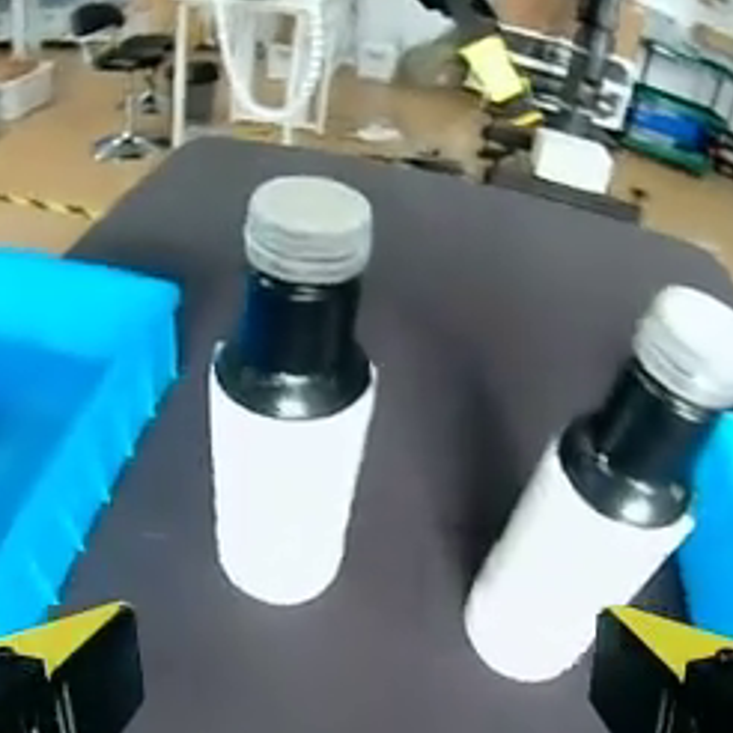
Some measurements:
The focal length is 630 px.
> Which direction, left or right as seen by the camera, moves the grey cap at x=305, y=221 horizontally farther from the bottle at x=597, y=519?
left
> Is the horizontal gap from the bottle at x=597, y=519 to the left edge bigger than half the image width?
yes
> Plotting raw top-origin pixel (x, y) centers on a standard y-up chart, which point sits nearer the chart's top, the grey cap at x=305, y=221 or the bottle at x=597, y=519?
the bottle
